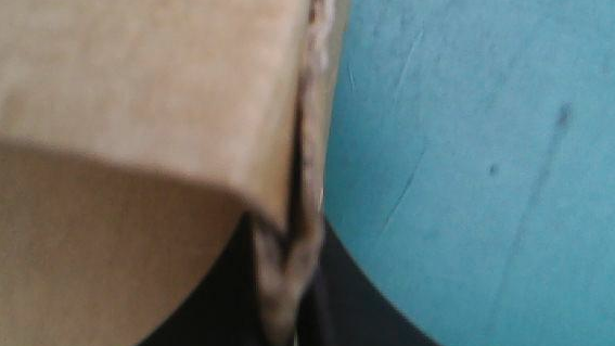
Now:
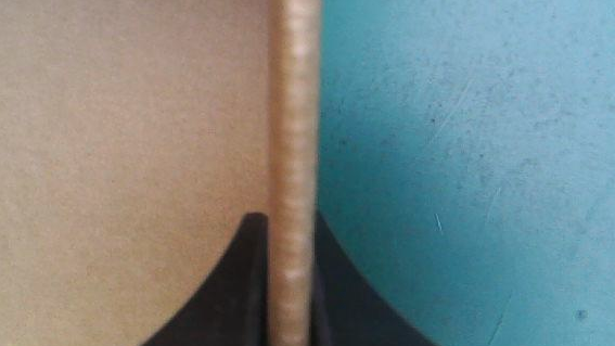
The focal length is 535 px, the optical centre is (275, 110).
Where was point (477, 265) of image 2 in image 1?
[390, 121]
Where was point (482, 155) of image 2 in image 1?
out of view
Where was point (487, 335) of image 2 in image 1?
[395, 196]
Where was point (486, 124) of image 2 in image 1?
out of view
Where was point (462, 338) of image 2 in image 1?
[369, 202]
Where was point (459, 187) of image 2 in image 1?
[375, 32]
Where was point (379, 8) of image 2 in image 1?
out of view
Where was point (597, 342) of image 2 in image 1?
[507, 196]
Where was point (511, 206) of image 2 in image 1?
[431, 54]
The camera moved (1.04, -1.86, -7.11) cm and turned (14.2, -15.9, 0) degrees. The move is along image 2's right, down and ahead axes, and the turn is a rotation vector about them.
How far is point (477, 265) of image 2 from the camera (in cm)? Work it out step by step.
In image 1: (390, 121)
Lens distortion: small
Without the rotation = (390, 121) rotated by (-14.2, 15.9, 0) degrees = (569, 267)
Disparity in x = 569 - 477 = 92 px
Pixels from centre = 569 - 275 = 294 px
Depth = (focal length · move right - pixels from centre · move ahead) / disparity = (535 · 1.04 - 294 · (-7.11)) / 92 = (556.4 - (-2090.34)) / 92 = 2646.74 / 92 = 28.8 cm
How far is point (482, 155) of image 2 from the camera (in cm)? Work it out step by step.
In image 1: out of view, so can't triangulate
Estimated depth ≈ 29.3 cm
